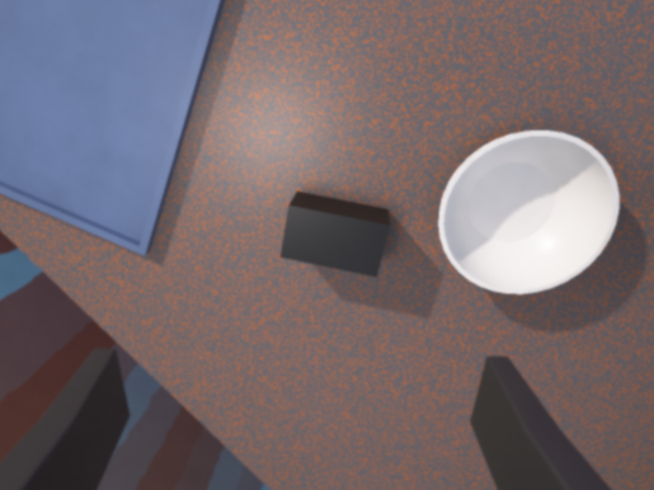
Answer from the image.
the bowl located at (528, 211) depth (from camera) (centimetres): 35.1
depth of the block located at (335, 234) (centimetres): 32.9
depth reading for the tray located at (71, 80) (centimetres): 34.5
